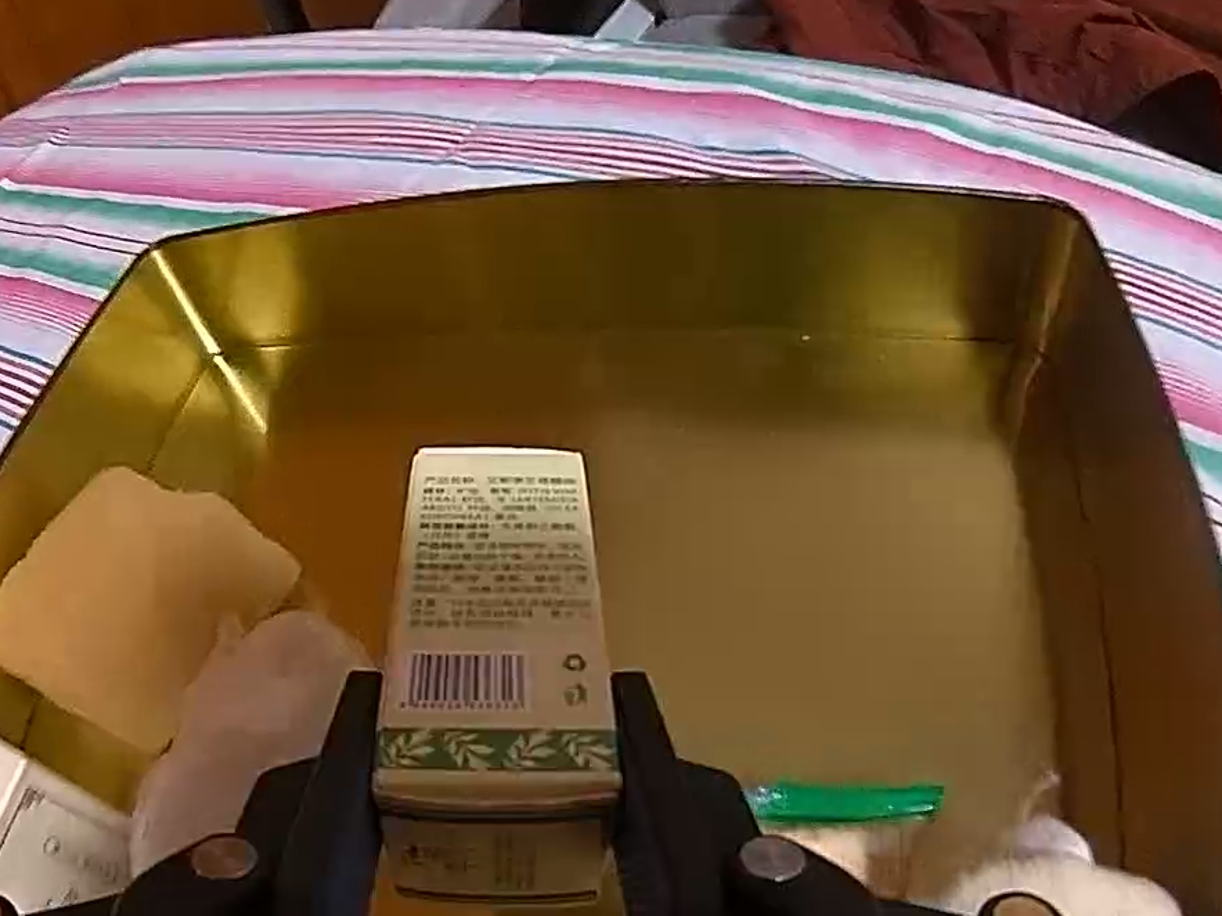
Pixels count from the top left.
gripper opening for the small green-trimmed carton located at (497, 612) (m): 0.030
the small green-trimmed carton located at (497, 612) z distance from camera (m): 0.118
the gold tin located at (1163, 473) to the small green-trimmed carton located at (497, 612) dist (m): 0.133
